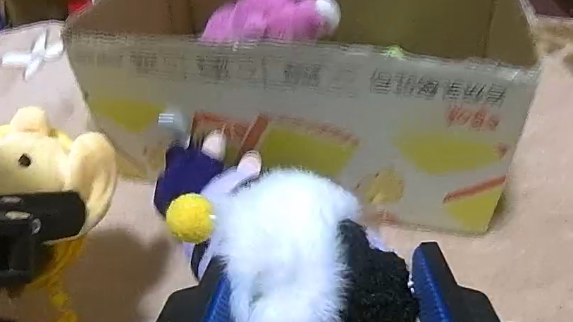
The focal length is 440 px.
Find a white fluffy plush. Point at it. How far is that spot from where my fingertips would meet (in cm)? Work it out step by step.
Where the fingertips would meet: pixel (332, 261), depth ~ 12.9 cm
White fluffy plush: pixel (277, 228), depth ~ 10.4 cm
Forward = object depth - fingertip depth = 10.4 - 12.9 = -2.5 cm
Right of the fingertips ~ -1.4 cm
Down from the fingertips ~ -1.5 cm
Distance = sqrt(forward**2 + right**2 + down**2) = sqrt((-2.5)**2 + (-1.4)**2 + (-1.5)**2) = 3.2 cm
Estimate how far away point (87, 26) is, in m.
0.222
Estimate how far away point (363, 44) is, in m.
0.325
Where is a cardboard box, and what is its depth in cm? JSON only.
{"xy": [421, 129], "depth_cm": 18.9}
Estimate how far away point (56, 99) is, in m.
0.340
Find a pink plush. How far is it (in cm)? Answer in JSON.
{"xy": [273, 12], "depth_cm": 27.3}
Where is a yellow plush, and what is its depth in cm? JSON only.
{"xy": [26, 155], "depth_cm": 14.7}
